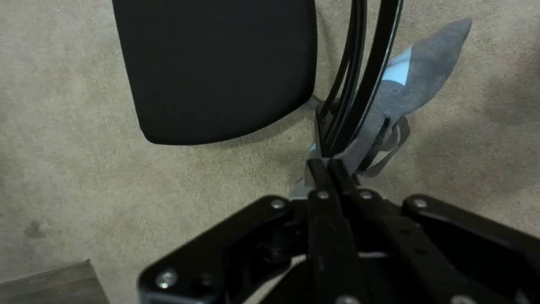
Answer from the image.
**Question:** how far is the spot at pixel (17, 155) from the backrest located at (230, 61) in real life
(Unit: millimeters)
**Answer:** 1486 mm

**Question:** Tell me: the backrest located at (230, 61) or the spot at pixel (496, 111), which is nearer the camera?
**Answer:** the backrest located at (230, 61)

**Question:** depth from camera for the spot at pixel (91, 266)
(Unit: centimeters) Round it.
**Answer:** 165 cm

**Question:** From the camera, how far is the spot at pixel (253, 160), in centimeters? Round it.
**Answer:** 124 cm

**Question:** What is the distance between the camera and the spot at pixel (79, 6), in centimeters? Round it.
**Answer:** 129 cm

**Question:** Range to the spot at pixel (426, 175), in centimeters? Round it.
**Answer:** 106 cm

